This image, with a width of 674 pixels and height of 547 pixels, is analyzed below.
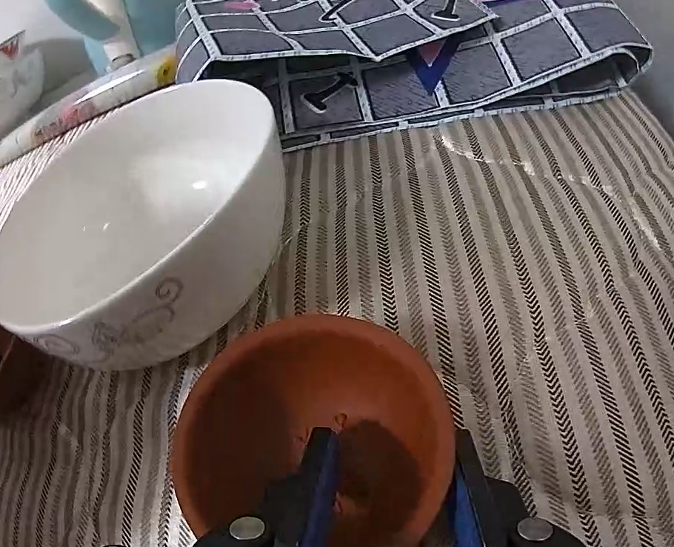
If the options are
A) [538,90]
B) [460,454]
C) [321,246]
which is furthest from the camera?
[538,90]

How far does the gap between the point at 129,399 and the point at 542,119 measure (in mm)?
226

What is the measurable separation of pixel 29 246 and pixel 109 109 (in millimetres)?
238

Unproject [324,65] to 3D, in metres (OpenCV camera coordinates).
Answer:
(-0.009, -0.115, 0.233)

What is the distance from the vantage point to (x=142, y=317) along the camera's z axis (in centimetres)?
11.3

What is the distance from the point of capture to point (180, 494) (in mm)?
99

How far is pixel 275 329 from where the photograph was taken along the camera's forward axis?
0.121 meters

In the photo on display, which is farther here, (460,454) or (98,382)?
(98,382)

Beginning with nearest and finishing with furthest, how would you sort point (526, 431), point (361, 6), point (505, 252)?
point (526, 431) → point (505, 252) → point (361, 6)

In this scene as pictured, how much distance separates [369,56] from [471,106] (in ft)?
0.187

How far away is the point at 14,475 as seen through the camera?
0.485 ft

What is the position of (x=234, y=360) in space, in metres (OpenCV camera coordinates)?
(-0.028, 0.023, 0.119)

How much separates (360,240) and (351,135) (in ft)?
0.229

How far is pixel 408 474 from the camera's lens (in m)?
0.102

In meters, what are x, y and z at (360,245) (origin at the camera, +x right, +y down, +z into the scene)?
(0.009, -0.011, 0.176)

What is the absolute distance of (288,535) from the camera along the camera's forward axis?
7.1 centimetres

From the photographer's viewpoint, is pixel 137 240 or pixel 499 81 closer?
pixel 137 240

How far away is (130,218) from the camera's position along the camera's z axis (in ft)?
0.619

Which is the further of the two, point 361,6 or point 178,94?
point 361,6

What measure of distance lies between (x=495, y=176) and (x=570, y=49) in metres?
0.086

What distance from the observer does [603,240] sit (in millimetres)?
153

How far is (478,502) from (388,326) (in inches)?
3.10

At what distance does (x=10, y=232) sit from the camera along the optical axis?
151 millimetres
